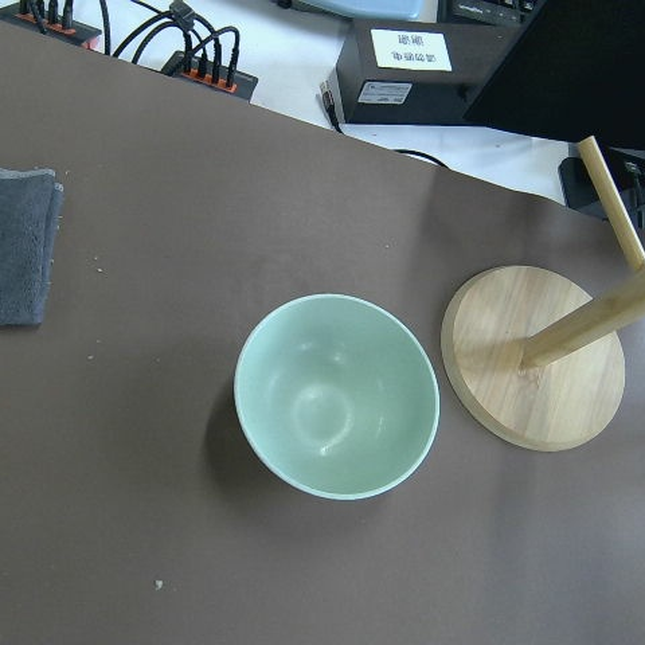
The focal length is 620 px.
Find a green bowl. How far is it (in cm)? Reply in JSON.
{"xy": [336, 390], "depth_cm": 44.3}
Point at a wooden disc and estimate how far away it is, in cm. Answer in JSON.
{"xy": [554, 406], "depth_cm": 46.8}
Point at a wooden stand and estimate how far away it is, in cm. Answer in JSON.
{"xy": [532, 356], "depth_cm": 47.0}
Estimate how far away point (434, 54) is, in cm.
64.2
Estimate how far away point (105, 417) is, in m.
0.422
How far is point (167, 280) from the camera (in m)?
0.466
